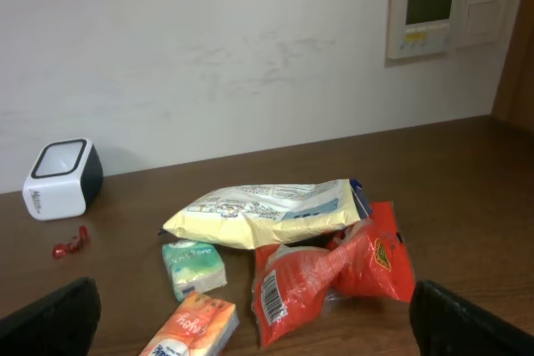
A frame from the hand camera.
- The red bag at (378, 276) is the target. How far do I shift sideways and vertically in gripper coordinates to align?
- right by 0.098 m / down by 0.105 m
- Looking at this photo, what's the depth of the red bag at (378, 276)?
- 0.252 m
